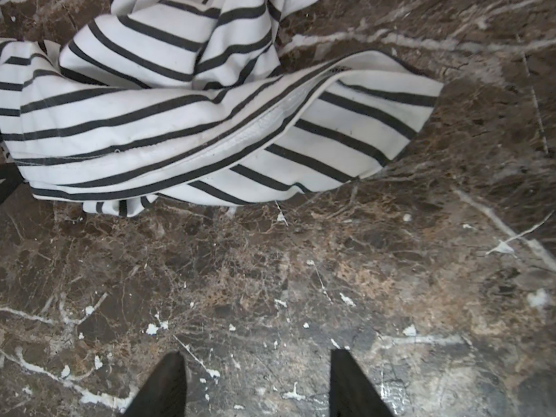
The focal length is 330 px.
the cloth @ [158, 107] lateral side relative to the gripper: left
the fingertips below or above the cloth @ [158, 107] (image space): below
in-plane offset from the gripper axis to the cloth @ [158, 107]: left 0.06 metres, up 0.04 metres
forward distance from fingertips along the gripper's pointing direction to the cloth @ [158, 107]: 0.13 metres
